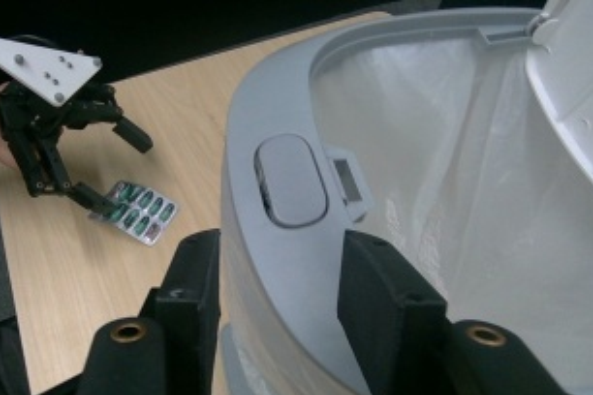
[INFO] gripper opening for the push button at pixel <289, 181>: 2.1 cm.
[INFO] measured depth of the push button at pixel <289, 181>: 14.7 cm.
